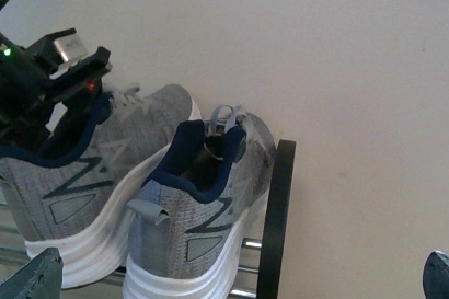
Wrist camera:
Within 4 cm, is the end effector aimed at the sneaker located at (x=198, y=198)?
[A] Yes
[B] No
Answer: [B]
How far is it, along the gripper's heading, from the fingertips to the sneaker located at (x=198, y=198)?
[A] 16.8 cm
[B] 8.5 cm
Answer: [A]
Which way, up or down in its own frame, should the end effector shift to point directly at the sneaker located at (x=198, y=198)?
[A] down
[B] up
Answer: [A]
